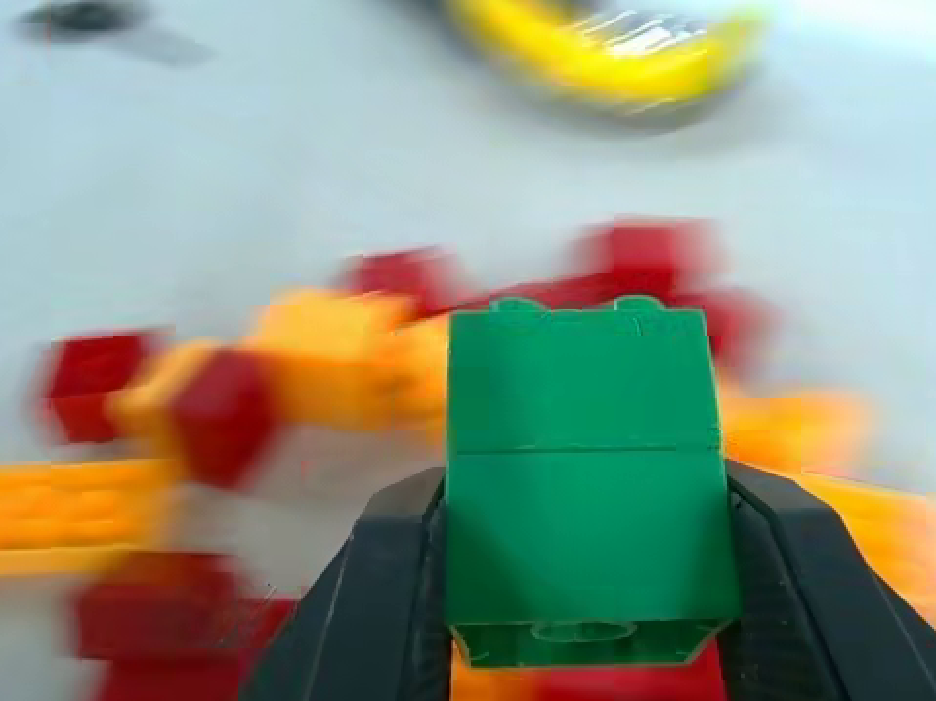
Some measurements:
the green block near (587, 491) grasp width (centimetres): 3.3
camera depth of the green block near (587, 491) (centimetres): 8.8
